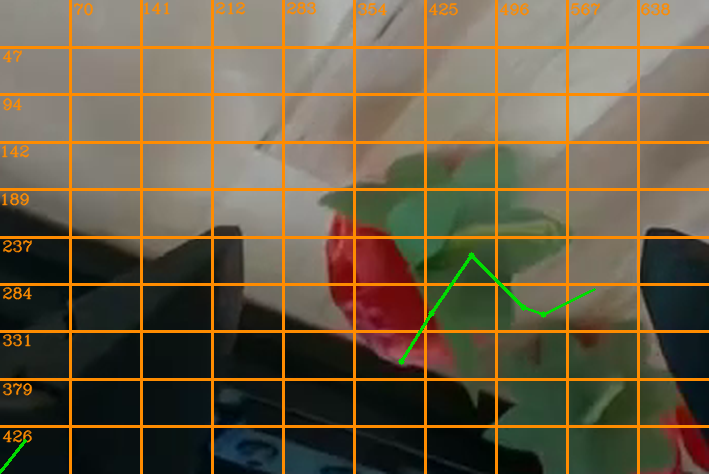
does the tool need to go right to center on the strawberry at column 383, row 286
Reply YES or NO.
NO
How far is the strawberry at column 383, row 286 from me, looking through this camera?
~0.11 m
